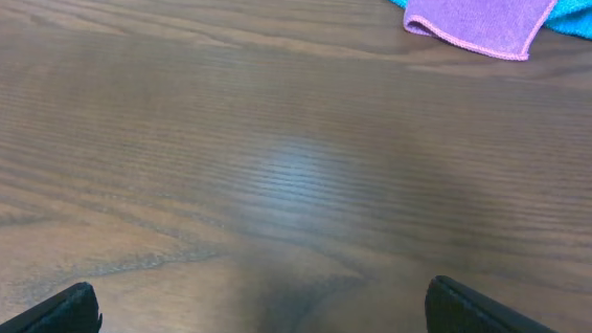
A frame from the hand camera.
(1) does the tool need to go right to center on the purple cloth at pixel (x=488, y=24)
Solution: yes
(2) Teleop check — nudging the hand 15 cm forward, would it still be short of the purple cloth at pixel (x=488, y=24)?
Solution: yes
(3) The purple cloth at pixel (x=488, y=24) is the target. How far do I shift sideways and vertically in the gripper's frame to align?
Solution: right 19.3 cm; up 7.4 cm
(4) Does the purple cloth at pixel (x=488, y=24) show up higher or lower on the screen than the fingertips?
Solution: higher
